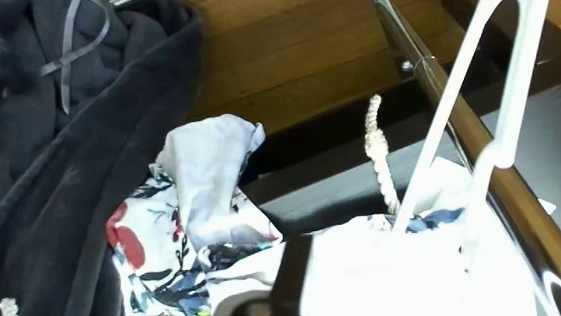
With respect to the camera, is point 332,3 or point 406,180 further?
point 332,3

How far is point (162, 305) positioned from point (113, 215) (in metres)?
0.089

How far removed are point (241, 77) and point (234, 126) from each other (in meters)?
0.371

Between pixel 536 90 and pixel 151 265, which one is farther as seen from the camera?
pixel 151 265

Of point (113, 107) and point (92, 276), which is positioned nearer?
point (92, 276)

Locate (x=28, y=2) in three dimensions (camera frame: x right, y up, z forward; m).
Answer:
(-0.308, 0.190, 0.770)

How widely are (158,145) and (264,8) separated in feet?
1.234

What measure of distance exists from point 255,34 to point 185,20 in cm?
11.7

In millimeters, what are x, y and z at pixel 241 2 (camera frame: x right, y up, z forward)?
(-58, 241, 925)

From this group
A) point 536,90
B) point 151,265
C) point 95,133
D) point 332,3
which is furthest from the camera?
point 332,3

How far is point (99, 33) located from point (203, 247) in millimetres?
398

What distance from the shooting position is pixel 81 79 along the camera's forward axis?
0.789 meters

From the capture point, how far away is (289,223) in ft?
1.683

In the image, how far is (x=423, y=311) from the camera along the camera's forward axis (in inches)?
18.71

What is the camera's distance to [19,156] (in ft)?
2.234

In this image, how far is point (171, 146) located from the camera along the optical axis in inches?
23.22

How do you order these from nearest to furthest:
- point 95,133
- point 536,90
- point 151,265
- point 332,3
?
point 536,90 → point 151,265 → point 95,133 → point 332,3

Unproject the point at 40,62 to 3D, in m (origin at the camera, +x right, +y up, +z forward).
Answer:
(-0.291, 0.116, 0.759)

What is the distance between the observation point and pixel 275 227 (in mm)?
514

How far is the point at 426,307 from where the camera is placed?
476mm

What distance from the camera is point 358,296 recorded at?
1.590 ft

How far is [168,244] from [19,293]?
0.117m

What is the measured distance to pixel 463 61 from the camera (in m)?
0.269
